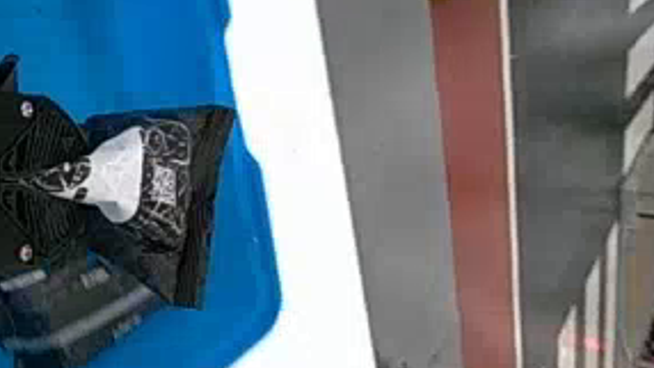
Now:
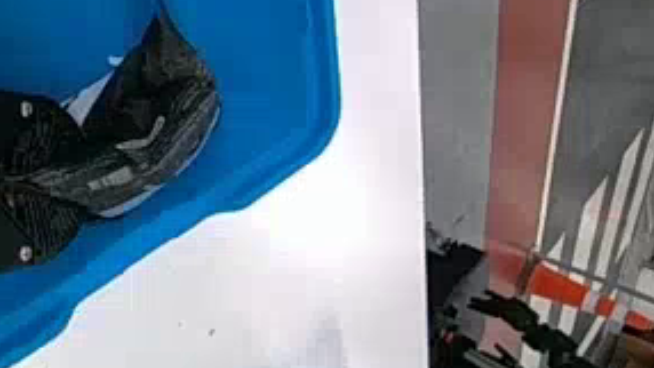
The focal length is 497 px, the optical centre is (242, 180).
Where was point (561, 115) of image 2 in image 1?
[518, 249]
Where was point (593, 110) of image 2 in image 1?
[547, 243]
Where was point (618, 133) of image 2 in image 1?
[577, 261]
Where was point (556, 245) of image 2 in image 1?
out of view
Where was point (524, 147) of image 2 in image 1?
[488, 282]
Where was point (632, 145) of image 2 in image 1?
[591, 275]
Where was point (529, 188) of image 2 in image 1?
[500, 322]
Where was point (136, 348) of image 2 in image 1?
out of view
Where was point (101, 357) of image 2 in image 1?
out of view
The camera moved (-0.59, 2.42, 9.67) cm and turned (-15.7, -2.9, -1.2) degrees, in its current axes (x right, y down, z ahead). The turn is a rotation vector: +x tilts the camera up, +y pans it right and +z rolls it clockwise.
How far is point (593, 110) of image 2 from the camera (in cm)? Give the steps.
Match in image 1: (547, 243)
Lens distortion: small
Corrected for the turn = (547, 243) rotated by (15.7, 2.9, 1.2) degrees = (583, 113)
Parallax in x = 583 - 593 = -10 px
Pixels from centre = 583 - 242 = 341 px
Depth = (focal length × move right - pixels from centre × move ahead) / parallax = (497 × (-0.59) - 341 × 9.67) / (-10) = (-293.23 - 3297.47) / (-10) = -3590.7 / (-10) = 359.1 cm
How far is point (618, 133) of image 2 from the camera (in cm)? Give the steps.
Match in image 1: (577, 261)
Lens distortion: small
Corrected for the turn = (577, 261) rotated by (15.7, 2.9, 1.2) degrees = (611, 132)
Parallax in x = 611 - 618 = -7 px, too small to triangulate
Depth ≈ 427.1 cm
